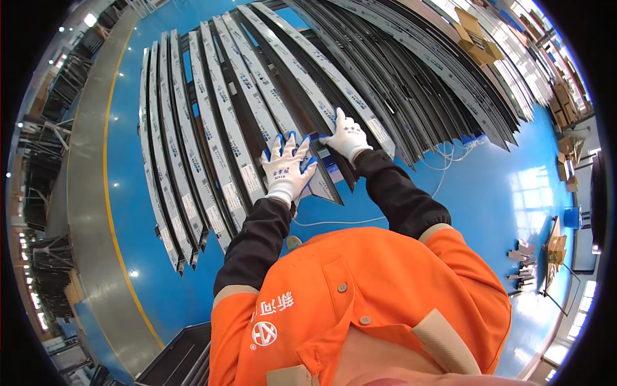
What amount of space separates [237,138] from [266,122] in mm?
90

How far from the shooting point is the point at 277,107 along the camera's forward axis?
0.491 meters

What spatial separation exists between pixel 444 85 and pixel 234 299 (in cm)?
82.5

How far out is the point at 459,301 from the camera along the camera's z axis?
0.137 metres

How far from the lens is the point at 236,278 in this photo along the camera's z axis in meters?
0.269

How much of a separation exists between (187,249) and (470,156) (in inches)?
85.04

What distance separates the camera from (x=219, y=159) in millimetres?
490

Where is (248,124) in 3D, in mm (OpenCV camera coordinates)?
(-173, -234, 547)

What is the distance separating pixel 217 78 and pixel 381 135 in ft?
1.795

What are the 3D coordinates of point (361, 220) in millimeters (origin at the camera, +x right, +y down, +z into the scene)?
(433, 150, 1498)

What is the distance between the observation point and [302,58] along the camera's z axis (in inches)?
21.80

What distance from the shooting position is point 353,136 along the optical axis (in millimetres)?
439

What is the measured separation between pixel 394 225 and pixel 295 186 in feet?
0.751

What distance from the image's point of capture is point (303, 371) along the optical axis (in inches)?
4.42

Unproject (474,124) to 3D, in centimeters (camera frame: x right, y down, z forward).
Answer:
(61.3, -27.8, 47.3)

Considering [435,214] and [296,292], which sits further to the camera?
[435,214]

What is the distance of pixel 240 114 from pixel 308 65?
0.930 feet

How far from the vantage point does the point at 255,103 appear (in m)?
0.496

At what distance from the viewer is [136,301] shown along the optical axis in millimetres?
1388
